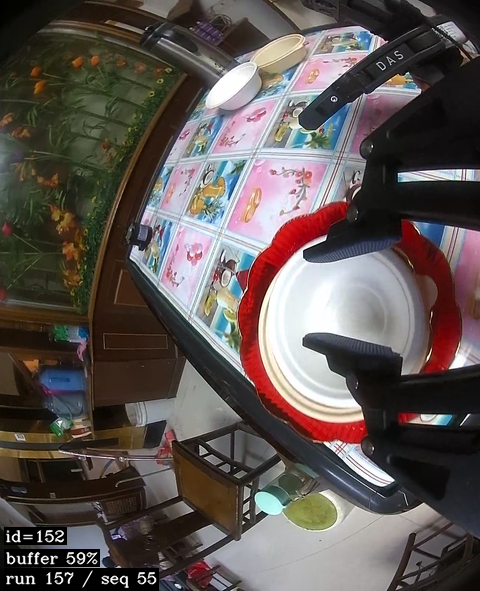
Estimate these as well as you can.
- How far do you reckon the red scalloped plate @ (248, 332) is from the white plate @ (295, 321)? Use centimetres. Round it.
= 5
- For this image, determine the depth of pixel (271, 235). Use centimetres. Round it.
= 27
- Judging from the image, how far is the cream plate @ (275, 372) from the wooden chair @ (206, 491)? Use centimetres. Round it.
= 89
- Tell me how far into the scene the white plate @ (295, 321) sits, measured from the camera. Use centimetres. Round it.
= 20
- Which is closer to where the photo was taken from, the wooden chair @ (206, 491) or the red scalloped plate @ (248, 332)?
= red scalloped plate
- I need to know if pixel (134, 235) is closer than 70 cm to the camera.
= yes
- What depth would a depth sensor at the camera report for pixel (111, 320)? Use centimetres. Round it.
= 123
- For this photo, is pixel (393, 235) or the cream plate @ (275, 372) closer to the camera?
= pixel (393, 235)
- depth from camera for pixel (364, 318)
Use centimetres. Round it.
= 18
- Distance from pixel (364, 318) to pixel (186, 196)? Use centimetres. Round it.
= 41
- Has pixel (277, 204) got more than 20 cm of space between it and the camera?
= yes
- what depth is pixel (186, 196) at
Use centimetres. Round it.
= 43
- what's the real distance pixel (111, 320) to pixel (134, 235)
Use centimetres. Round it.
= 99
